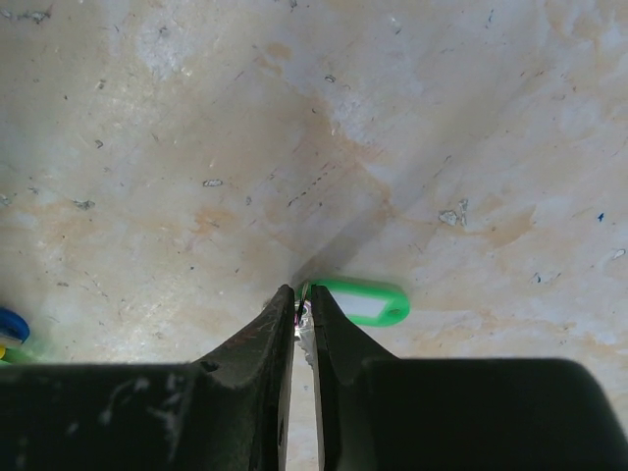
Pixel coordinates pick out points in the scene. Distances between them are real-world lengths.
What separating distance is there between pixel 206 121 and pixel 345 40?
0.046m

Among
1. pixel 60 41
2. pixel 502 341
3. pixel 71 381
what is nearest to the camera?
pixel 71 381

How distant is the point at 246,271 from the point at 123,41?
0.084m

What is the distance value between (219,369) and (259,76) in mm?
80

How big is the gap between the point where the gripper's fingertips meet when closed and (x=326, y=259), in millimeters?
15

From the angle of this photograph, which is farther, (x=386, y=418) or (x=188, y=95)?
(x=188, y=95)

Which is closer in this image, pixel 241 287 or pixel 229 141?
pixel 229 141

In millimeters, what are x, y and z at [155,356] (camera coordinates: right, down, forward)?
(-70, 52, 170)

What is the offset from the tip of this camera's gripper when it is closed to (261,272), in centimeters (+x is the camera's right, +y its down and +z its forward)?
(-1.7, -0.7, 0.0)

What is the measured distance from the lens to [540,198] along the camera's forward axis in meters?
0.143

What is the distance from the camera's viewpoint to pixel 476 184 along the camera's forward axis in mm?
137

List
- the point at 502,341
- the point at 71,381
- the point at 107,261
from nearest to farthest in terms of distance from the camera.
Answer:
the point at 71,381 → the point at 107,261 → the point at 502,341

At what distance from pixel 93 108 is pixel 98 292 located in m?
0.072

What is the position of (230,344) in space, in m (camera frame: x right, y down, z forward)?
(-0.019, 0.024, 0.087)

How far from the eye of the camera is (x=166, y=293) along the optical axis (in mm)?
150

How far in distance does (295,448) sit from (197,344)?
10.5cm

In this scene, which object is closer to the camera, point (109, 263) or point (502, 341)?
point (109, 263)

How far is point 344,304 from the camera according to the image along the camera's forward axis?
0.161 m

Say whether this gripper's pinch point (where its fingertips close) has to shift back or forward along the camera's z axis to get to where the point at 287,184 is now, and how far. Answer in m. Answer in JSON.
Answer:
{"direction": "back", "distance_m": 0.020}

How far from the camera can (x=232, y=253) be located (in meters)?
0.143

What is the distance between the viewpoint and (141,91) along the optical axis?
10.8 centimetres

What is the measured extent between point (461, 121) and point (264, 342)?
92 mm

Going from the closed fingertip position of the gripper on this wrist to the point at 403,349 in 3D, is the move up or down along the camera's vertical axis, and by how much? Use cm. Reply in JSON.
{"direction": "down", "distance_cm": 3.3}

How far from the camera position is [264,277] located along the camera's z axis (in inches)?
5.93

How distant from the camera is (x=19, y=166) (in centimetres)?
11.6

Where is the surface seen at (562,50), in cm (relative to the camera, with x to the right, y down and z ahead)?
(7.5, -5.6, 11.4)

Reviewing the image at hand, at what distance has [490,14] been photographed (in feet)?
0.349
